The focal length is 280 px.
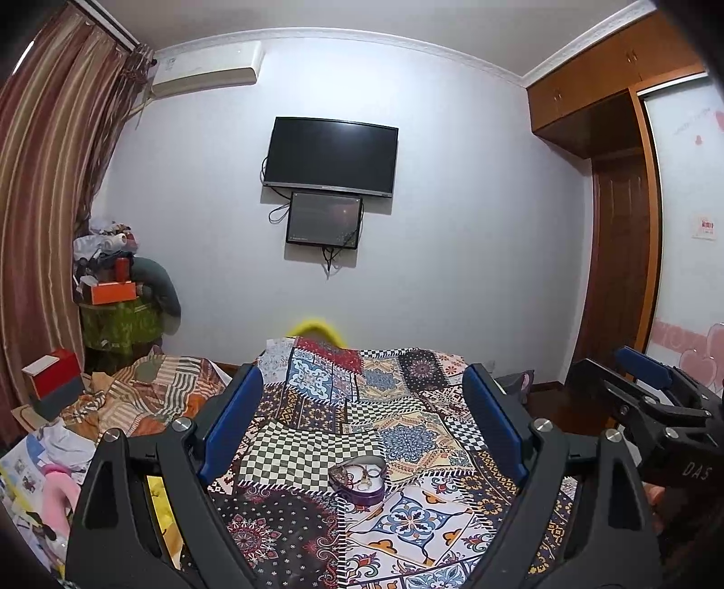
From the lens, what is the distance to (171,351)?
4.975 ft

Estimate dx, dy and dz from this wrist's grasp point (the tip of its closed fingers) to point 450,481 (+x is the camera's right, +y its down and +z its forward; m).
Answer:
(0.147, 0.283, 0.241)

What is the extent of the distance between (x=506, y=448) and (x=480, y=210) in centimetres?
176.6

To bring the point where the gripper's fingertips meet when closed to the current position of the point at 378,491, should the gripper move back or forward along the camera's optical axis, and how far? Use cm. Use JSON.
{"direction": "forward", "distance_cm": 21.8}

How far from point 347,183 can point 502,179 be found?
1.036m

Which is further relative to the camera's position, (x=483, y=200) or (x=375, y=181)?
(x=483, y=200)

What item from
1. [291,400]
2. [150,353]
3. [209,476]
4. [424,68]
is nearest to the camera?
[209,476]

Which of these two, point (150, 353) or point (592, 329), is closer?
point (150, 353)

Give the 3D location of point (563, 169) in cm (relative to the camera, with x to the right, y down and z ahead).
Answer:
(158.6, -97.5, 163.0)

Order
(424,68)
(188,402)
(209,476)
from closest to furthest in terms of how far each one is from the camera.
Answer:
1. (209,476)
2. (188,402)
3. (424,68)

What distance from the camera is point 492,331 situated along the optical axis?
5.715 ft

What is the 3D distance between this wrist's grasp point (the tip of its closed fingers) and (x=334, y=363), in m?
0.779

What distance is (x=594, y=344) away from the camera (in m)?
1.529

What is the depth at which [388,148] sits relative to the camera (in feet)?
4.689

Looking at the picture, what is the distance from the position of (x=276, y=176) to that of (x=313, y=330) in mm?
901

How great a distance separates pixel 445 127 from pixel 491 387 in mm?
1826

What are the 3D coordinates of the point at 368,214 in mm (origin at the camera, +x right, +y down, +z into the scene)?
(29, -442, 1538)

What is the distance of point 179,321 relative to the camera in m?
1.497

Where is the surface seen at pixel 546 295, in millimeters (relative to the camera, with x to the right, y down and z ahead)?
(1365, 23, 1757)

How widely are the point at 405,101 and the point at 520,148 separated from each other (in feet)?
2.898

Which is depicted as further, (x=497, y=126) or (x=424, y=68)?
(x=497, y=126)

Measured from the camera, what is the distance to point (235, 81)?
1.280m

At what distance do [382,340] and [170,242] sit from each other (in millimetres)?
1467

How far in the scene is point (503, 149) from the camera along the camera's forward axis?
5.107ft

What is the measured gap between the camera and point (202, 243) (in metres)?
1.448

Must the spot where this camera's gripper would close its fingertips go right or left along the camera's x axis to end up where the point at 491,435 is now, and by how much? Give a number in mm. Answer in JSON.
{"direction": "right", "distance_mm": 53}

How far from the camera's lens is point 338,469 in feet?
1.342
